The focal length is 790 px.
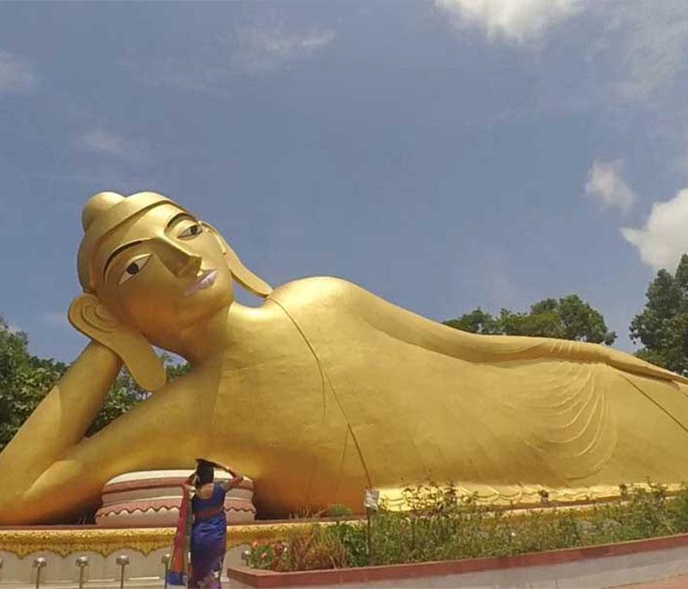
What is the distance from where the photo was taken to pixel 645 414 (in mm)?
13953

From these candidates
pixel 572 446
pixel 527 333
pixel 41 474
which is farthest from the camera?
pixel 527 333

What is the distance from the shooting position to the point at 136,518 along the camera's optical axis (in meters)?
10.1

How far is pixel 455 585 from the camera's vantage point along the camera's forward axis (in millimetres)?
5711

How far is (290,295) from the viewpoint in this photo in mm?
12633

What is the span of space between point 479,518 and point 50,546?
546 cm

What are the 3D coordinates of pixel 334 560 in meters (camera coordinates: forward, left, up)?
(6.04, 0.07, -2.03)

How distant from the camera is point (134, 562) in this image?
9523 mm

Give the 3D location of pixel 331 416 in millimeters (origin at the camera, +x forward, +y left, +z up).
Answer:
(11664, 184, -1799)

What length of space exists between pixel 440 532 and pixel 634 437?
817 cm

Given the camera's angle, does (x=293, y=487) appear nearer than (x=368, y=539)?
No

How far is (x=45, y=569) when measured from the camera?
31.1 ft

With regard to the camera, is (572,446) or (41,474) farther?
(572,446)

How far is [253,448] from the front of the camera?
11.4m

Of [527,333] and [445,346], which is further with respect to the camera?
[527,333]

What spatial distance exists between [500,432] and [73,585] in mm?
6754

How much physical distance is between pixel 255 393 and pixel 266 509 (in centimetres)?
181

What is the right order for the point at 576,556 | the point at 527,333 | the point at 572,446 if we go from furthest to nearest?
the point at 527,333 > the point at 572,446 > the point at 576,556

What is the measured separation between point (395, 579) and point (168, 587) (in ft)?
7.44

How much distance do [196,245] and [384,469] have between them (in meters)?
4.39

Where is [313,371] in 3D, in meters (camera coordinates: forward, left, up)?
(11.84, 0.46, -1.16)

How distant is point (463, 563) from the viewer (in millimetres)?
5770

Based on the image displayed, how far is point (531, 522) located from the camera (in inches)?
304
